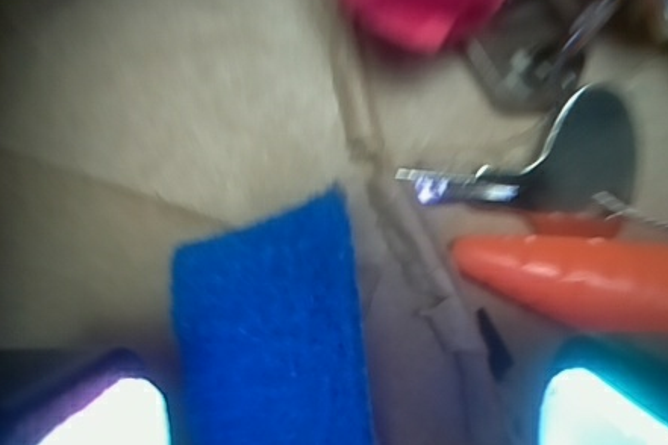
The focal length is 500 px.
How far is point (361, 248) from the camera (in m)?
0.094
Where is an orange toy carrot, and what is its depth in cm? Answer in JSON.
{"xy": [599, 285], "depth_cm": 8.6}
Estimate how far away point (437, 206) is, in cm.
9.4
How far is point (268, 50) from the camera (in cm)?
9.2
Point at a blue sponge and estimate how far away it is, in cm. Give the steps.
Position in the image: (265, 295)
Opposite edges: (186, 394), (365, 373)
Size in the image = √((365 − 186)² + (394 − 373)²) = 180 px
Physical size ≈ 2.8 cm
Depth = focal length × physical size / size in the image = 500 × 2.8 / 180 = 7.8 cm
